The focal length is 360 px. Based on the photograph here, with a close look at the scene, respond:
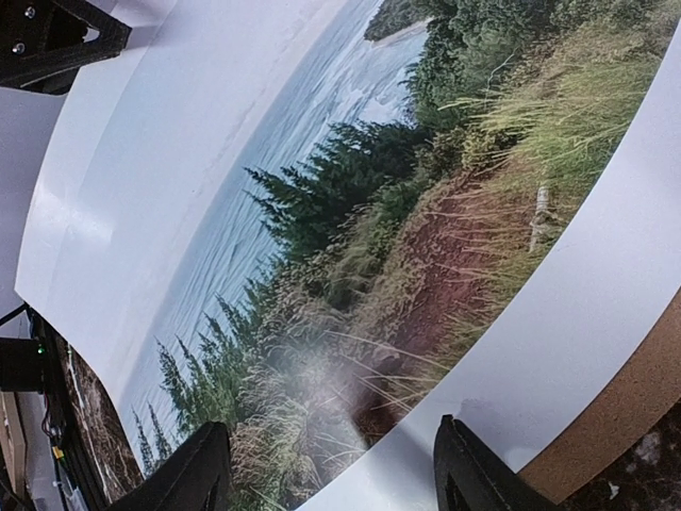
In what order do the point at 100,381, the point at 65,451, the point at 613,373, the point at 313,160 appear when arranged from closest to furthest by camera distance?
1. the point at 613,373
2. the point at 313,160
3. the point at 100,381
4. the point at 65,451

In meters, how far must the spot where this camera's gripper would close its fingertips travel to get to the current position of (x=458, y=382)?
0.040

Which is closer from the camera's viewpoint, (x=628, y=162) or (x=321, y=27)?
(x=628, y=162)

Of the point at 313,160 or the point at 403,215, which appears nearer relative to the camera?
the point at 403,215

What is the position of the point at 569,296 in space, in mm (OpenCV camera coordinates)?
(64, 11, 83)

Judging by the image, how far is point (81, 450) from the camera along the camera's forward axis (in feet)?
0.857

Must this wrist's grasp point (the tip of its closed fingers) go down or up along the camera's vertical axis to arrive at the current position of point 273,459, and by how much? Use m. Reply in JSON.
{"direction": "down", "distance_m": 0.029}

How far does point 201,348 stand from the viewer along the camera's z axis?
16.1 centimetres

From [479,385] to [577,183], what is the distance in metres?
0.064

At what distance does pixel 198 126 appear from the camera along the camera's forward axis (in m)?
0.176

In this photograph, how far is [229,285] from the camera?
6.13 inches

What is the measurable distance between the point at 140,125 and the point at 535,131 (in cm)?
19.1

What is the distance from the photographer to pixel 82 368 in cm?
26.3

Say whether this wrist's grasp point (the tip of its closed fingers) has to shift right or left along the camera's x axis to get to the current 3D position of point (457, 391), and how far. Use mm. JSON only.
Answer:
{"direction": "right", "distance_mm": 36}

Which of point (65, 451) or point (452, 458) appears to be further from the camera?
point (65, 451)

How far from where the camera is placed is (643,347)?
2.73 inches

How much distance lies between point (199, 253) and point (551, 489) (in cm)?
17.3

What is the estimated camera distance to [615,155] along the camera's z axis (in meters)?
0.079

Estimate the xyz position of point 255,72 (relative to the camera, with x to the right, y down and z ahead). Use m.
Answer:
(-0.038, -0.093, 0.166)

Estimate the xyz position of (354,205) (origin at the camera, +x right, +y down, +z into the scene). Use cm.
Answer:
(0.8, -1.7, 12.5)

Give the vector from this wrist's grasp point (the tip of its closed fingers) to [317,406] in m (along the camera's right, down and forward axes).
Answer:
(-0.005, 0.001, 0.029)

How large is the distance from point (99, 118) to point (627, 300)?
25.5cm

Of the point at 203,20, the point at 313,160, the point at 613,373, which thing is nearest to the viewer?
the point at 613,373

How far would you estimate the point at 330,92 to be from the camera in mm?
140

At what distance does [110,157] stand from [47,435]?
386mm

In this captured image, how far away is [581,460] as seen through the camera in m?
0.073

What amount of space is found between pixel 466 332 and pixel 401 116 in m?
0.075
